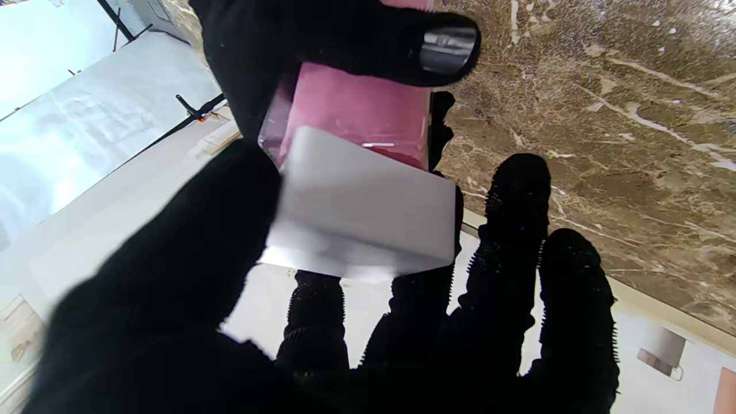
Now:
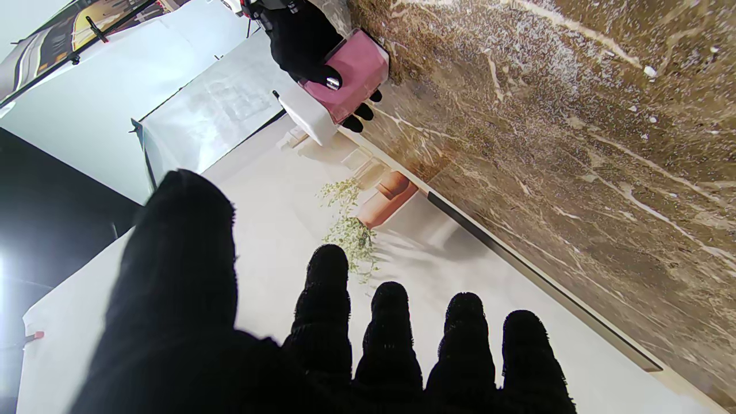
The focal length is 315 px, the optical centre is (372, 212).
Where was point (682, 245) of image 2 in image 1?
[675, 151]
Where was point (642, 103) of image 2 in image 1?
[666, 16]
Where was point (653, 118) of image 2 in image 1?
[673, 29]
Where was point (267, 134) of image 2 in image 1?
[174, 145]
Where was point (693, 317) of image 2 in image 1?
[668, 223]
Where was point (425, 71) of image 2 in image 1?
hidden
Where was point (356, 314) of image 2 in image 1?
hidden
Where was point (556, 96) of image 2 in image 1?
[580, 26]
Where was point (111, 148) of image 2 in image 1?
out of view
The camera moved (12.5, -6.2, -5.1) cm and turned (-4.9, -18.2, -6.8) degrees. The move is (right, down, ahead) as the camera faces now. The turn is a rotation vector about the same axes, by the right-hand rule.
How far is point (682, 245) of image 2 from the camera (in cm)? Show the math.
Same point in image 1: (675, 151)
Lens distortion: small
Corrected for the turn = (675, 151) rotated by (4.9, 18.2, 6.8) degrees = (992, 146)
Disparity in x = 992 - 682 = 310 px
Pixels from centre = 992 - 372 = 620 px
Depth = (focal length × move right - pixels from centre × move ahead) / disparity = (315 × 12.5 - 620 × (-5.1)) / 310 = (3937.5 - (-3162)) / 310 = 7099.5 / 310 = 22.9 cm
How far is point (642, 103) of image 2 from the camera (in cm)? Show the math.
Same point in image 1: (666, 16)
Lens distortion: too large to triangulate
Depth ≈ 17.9 cm
